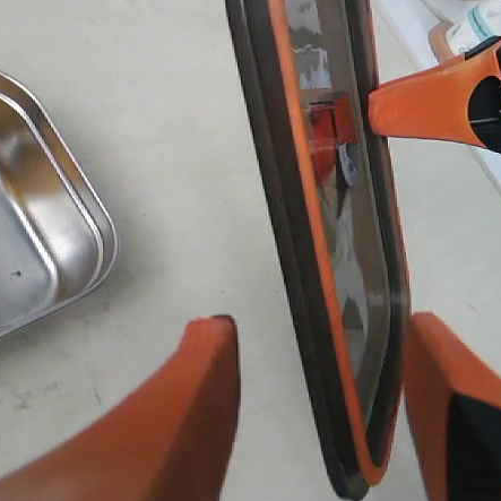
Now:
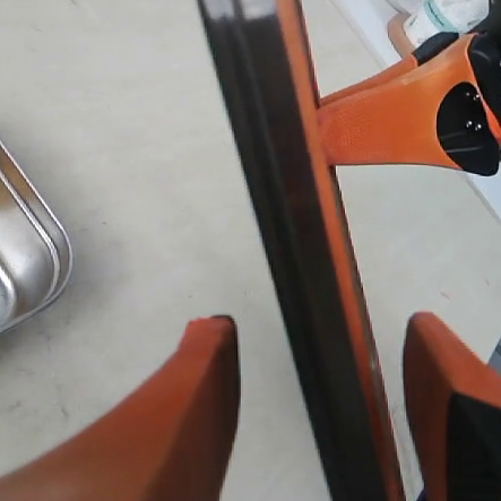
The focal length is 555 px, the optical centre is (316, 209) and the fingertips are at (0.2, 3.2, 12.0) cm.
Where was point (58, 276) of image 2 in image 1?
[101, 264]
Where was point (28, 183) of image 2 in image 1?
[78, 170]
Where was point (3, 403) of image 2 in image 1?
[40, 384]
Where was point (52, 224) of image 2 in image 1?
[99, 212]
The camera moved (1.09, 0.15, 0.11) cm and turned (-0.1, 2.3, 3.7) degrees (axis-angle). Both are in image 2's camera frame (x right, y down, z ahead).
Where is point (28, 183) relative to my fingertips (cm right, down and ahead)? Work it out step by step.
Same point in image 1: (78, 170)
Lens distortion: small, but the parallax is too slight for a reliable depth
Estimated depth: about 32.0 cm
Right of the camera: about -16.4 cm
Down from the camera: about -1.4 cm
Offset = (right, down, depth) - fingertips = (-16.4, -1.4, 32.0) - (0.2, 3.2, 12.0) = (-16.6, -4.6, 20.0) cm
Would the fingertips close on that exact spot? no
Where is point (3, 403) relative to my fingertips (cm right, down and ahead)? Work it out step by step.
Same point in image 1: (40, 384)
Lens distortion: small
Corrected for the turn = (40, 384) rotated by (0.1, -2.3, -3.7) degrees = (24, 405)
Shift in x = 24 - 3 = 21 px
Pixels from centre = 24 - 316 = -292 px
Depth = (focal length * move right - pixels from centre * move ahead) / shift = (555 * 1.09 - (-292) * 0.11) / 21 = (604.95 - (-32.12)) / 21 = 637.07 / 21 = 30.3 cm
Right of the camera: about -16.8 cm
Down from the camera: about 10.4 cm
Offset = (right, down, depth) - fingertips = (-16.8, 10.4, 30.3) - (0.2, 3.2, 12.0) = (-17.0, 7.2, 18.3) cm
Would the fingertips close on that exact spot? no
